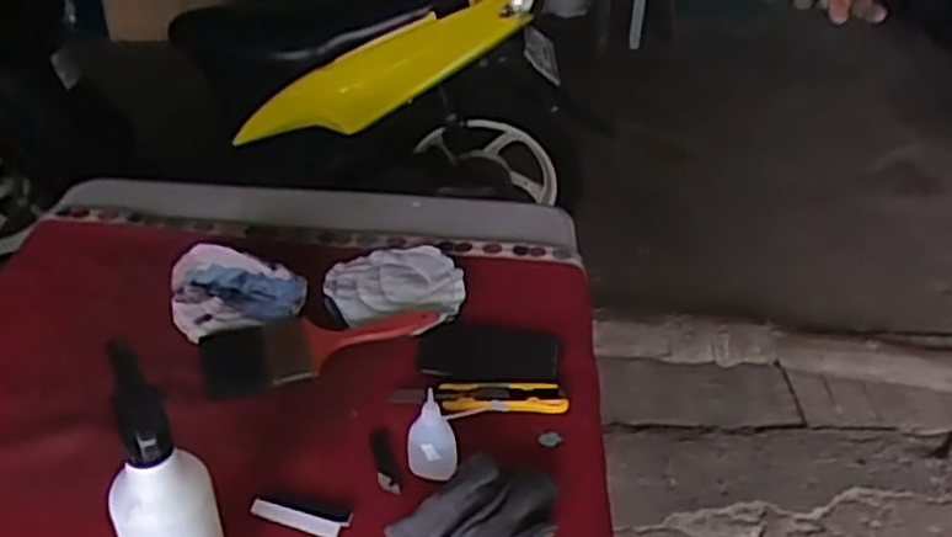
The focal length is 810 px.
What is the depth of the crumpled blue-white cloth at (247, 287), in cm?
90.9
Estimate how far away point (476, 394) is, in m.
0.82
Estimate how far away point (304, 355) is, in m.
0.88
